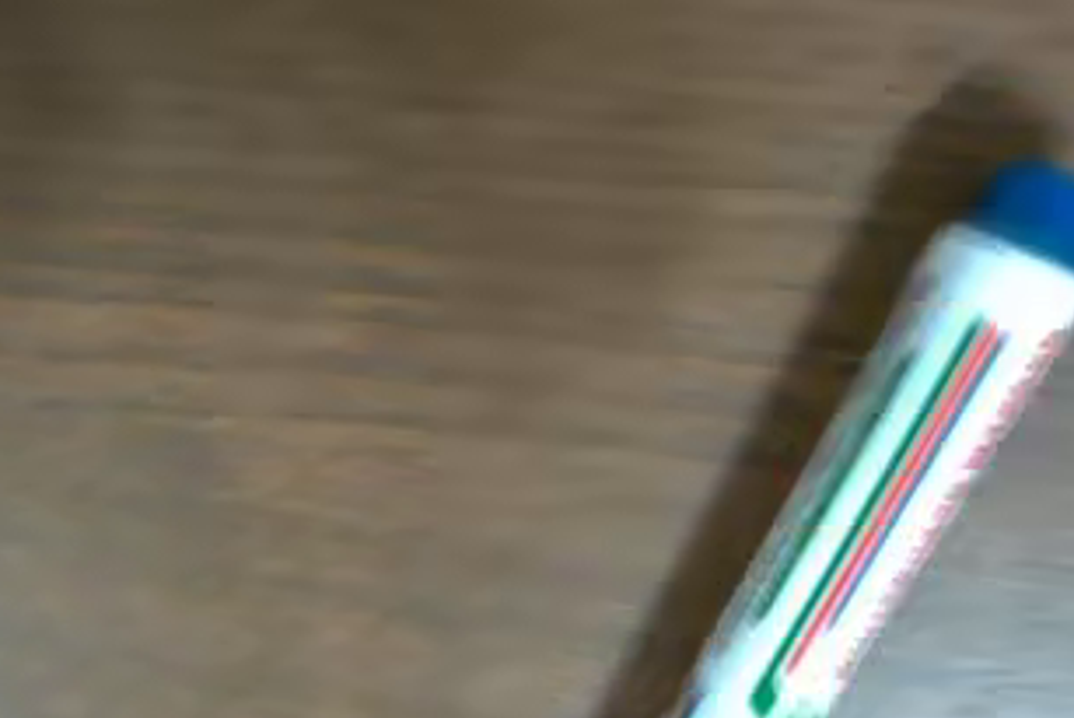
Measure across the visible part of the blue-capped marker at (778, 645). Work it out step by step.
Actual size ≈ 1.5 cm
Opposite edges: (729, 615), (842, 686)
Size in the image = √((842 - 729)² + (686 - 615)²) = 133 px
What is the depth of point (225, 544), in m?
0.157
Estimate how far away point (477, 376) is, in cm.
14.4
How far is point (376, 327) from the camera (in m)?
0.145
